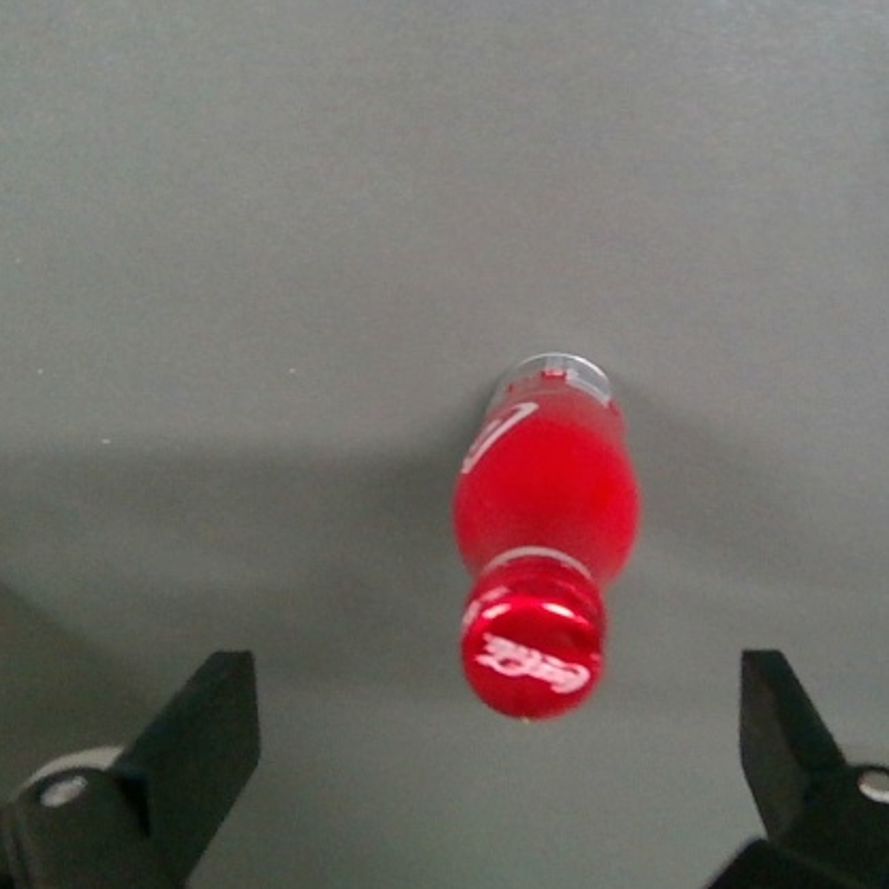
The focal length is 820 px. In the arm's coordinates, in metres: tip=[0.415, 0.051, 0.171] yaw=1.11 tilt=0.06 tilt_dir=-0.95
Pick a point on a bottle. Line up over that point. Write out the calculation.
Bottle: pixel (546, 495)
Spot straight below the gripper: (489, 666)
Offset right in the picture ≈ 0.010 m
Offset up in the picture ≈ 0.018 m
Picture right, in the arm's axes = (cos(yaw), sin(yaw)) = (cos(1.11), sin(1.11)) = (0.445, 0.896)
Picture up, in the arm's axes = (-sin(yaw), cos(yaw)) = (-0.896, 0.445)
Move = offset right × picture right + offset up × picture up = 0.010 × (0.445, 0.896) + 0.018 × (-0.896, 0.445) = (-0.012, 0.017) m
Goal = tip + move = (0.415, 0.051) + (-0.012, 0.017) = (0.403, 0.068) m
Distance to move = √((-0.012)² + 0.017²) = 0.021 m
Lined up to begin with (within 0.02 m)? 0.021 ≥ 0.02, so no
